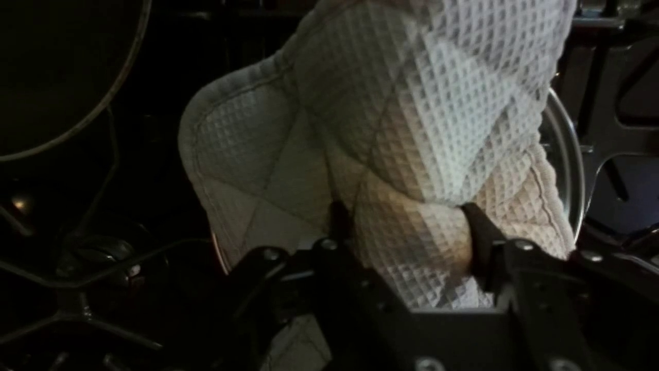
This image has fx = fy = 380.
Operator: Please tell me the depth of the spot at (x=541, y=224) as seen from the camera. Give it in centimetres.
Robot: Roughly 16.5 centimetres from the viewpoint.
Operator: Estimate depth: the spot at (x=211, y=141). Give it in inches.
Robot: About 6.3 inches from the camera.
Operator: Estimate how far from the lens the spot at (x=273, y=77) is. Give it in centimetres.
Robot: It's about 14.9 centimetres away.
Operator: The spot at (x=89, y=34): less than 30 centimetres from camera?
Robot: yep
